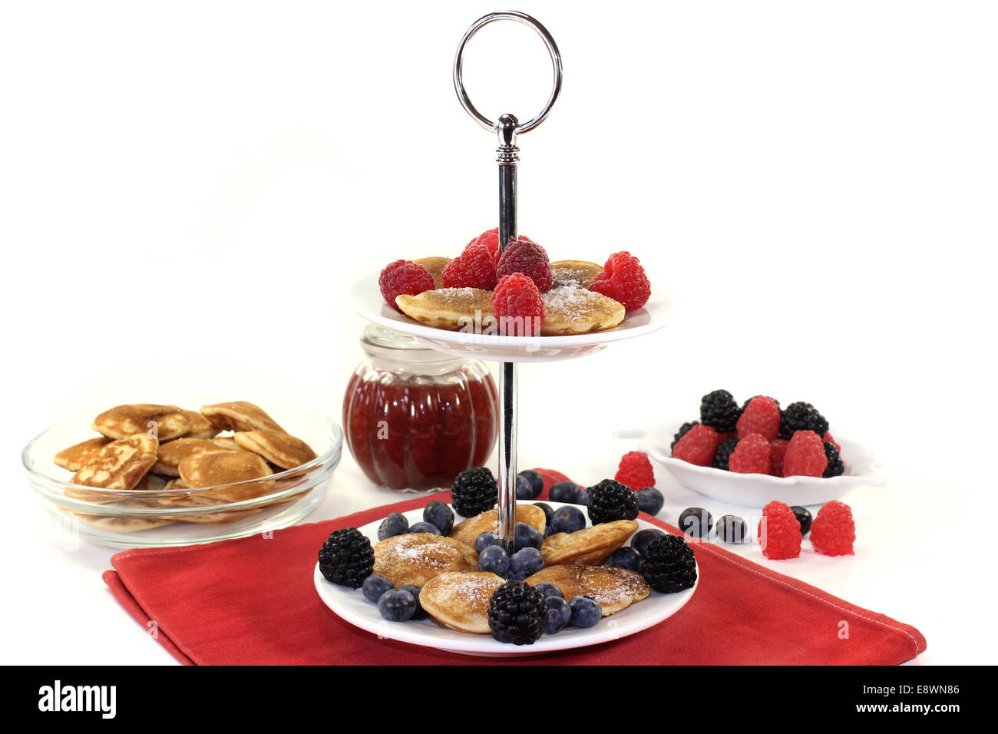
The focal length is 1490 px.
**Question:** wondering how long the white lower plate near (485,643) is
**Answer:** 14.5 cm

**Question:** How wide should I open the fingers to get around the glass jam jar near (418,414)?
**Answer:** 8.5 cm

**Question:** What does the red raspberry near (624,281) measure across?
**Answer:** 2.4 cm

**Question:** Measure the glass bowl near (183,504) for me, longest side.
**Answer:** 14.5 cm

